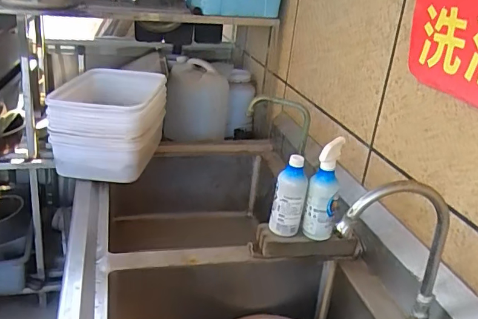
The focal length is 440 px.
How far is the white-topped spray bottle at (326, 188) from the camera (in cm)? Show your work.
Endpoints: (335, 138), (319, 241)
Actual span ≈ 23.3 cm
Apparent span = √((335 - 319)² + (241 - 138)²) = 104 px
Distance from the camera = focal length · actual span / apparent span = 440 · 23.3 / 104 = 98.6 cm
